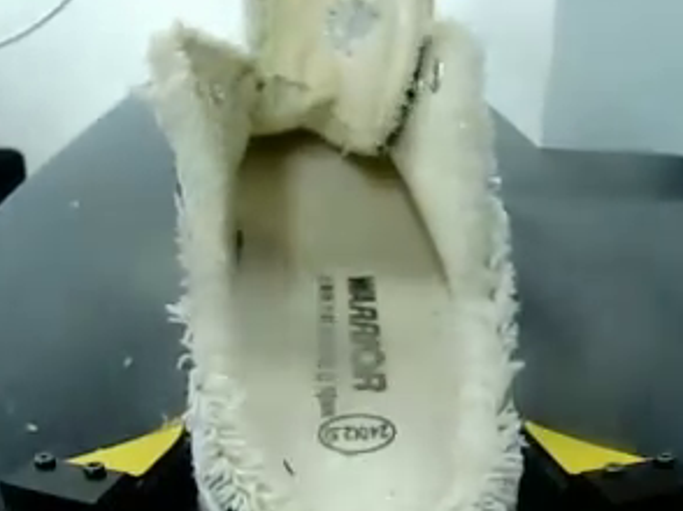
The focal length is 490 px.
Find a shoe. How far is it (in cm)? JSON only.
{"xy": [293, 140], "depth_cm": 17.1}
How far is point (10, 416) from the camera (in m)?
0.128
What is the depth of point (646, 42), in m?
0.298
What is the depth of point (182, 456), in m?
0.094
